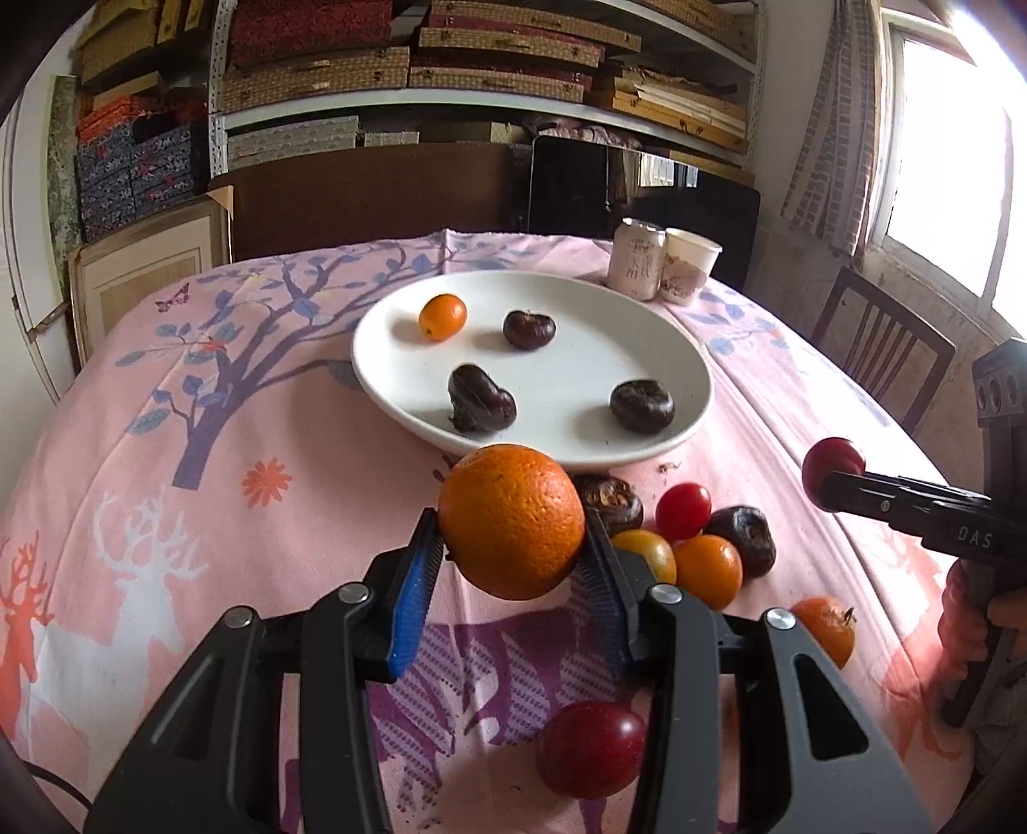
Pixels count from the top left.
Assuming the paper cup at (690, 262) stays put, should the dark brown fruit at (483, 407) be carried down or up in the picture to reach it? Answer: up
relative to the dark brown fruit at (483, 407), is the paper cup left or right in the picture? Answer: right
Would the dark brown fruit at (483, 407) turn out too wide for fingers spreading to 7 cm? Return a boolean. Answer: False
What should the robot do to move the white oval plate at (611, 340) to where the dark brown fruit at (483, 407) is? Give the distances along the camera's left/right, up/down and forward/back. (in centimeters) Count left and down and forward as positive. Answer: 10.4, 6.5, -13.2
